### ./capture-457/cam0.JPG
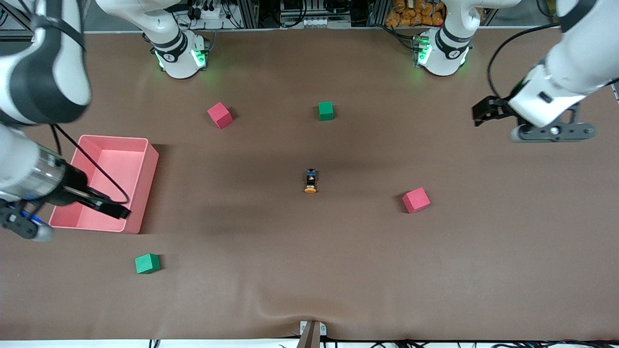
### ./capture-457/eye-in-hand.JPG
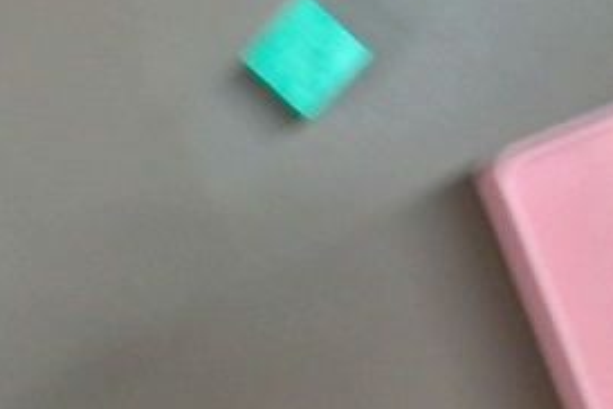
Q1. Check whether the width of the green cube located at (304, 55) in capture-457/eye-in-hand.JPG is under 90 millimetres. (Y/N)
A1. Y

